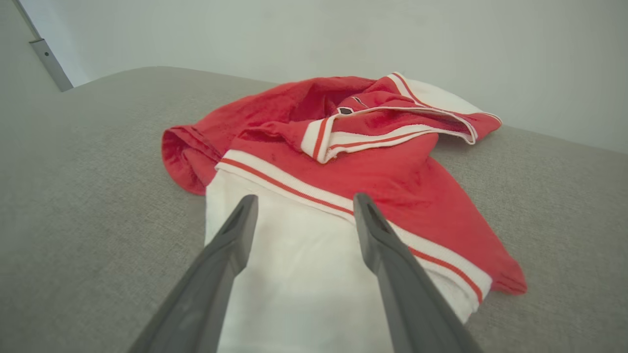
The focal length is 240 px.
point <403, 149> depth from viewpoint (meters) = 0.181
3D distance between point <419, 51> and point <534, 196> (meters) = 0.335
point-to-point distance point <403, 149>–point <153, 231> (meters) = 0.188
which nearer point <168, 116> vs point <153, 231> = point <153, 231>
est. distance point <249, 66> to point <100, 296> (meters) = 0.549
